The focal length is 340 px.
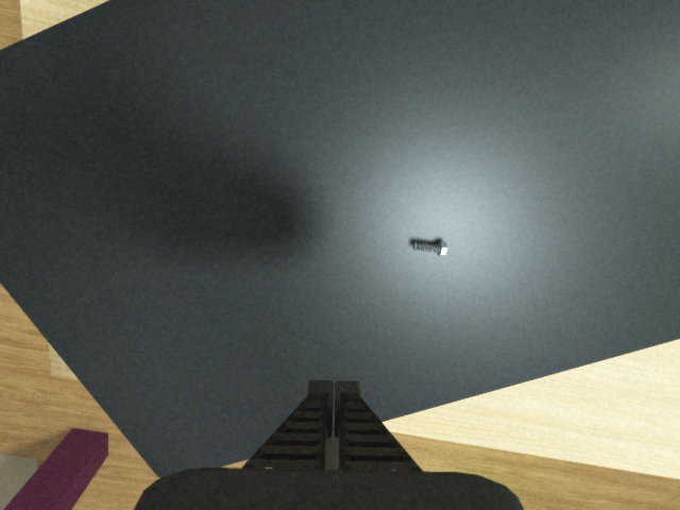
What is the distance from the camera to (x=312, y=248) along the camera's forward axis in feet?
0.786

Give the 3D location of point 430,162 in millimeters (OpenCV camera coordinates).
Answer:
(59, -60, 220)

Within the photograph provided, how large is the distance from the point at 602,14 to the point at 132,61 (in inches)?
10.65

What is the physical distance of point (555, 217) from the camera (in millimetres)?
235

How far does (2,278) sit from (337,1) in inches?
11.57

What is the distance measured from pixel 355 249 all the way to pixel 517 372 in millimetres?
178

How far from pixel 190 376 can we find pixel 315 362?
0.340ft

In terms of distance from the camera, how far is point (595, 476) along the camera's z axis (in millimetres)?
1728

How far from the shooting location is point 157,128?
0.684 feet

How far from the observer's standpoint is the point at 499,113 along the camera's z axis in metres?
0.210

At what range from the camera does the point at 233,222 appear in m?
0.232

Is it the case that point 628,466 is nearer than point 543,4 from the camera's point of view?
No

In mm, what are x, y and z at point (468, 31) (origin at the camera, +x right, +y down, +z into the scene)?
(73, -128, 193)

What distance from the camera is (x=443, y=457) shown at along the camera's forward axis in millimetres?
1654

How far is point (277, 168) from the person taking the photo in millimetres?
219

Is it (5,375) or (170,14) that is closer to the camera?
(170,14)

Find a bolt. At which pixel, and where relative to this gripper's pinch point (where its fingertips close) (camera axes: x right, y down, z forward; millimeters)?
(431, 248), offset (66, -65, 88)

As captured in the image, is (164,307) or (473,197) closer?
(473,197)
